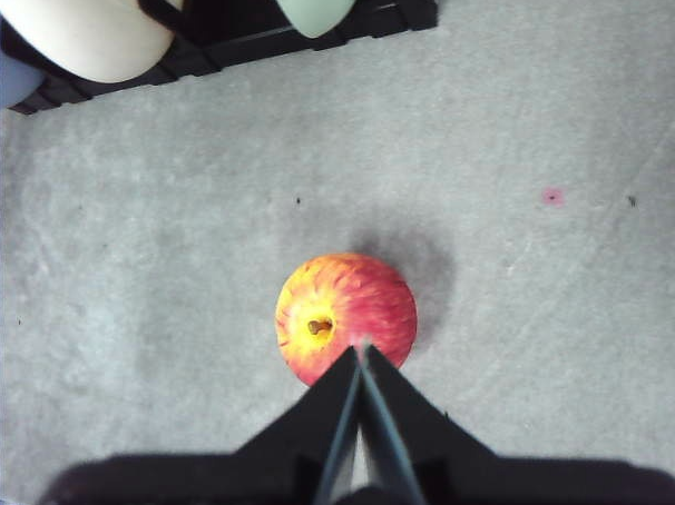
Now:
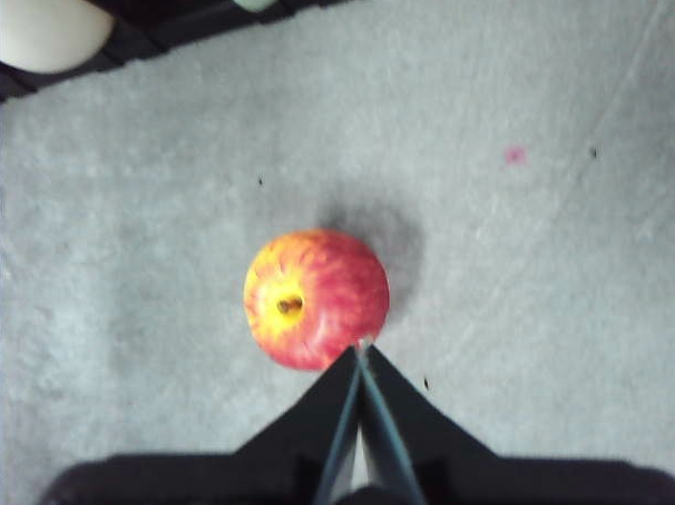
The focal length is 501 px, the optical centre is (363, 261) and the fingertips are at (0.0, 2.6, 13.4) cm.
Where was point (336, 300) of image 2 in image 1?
[367, 325]
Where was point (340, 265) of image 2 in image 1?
[373, 291]
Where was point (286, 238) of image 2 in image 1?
[322, 260]
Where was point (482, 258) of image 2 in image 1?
[513, 295]
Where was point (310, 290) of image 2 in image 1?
[341, 313]
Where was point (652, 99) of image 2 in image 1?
out of view
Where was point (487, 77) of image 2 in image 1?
[530, 117]
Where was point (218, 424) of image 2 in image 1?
[236, 434]
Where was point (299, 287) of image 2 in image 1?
[331, 309]
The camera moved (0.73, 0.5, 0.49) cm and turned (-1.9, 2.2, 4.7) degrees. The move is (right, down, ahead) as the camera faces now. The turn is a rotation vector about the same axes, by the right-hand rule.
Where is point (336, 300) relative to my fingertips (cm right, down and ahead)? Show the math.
In image 1: (367, 325)
Lens distortion: small
Without the rotation = (367, 325) rotated by (1.9, -2.2, -4.7) degrees = (352, 308)
Parallax in x = 352 - 336 = 16 px
Pixels from centre = 352 - 363 = -11 px
Depth = (focal length * move right - pixels from centre * move ahead) / parallax = (501 * 0.73 - (-11) * 0.49) / 16 = (365.73 - (-5.39)) / 16 = 371.12 / 16 = 23.2 cm
Right of the camera = (x - centre x) * depth / focal length = (336 - 363) * 23.2 / 501 = -1.3 cm
Down from the camera = (y - centre y) * depth / focal length = (300 - 261) * 23.2 / 501 = 1.8 cm
From the fingertips = (right, down, depth) - fingertips = (-1.3, 1.8, 23.2) - (0.0, 2.6, 13.4) = (-1.3, -0.8, 9.8) cm
Would closing now pinch that exact spot? no
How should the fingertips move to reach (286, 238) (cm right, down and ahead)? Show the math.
In image 1: (322, 260)
Lens distortion: small
Without the rotation = (322, 260) rotated by (1.9, -2.2, -4.7) degrees = (302, 248)
Parallax in x = 302 - 286 = 16 px
Pixels from centre = 302 - 363 = -61 px
Depth = (focal length * move right - pixels from centre * move ahead) / parallax = (501 * 0.73 - (-61) * 0.49) / 16 = (365.73 - (-29.89)) / 16 = 395.62 / 16 = 24.7 cm
Right of the camera = (x - centre x) * depth / focal length = (286 - 363) * 24.7 / 501 = -3.8 cm
Down from the camera = (y - centre y) * depth / focal length = (238 - 261) * 24.7 / 501 = -1.1 cm
From the fingertips = (right, down, depth) - fingertips = (-3.8, -1.1, 24.7) - (0.0, 2.6, 13.4) = (-3.8, -3.7, 11.3) cm
Would closing now pinch that exact spot? no
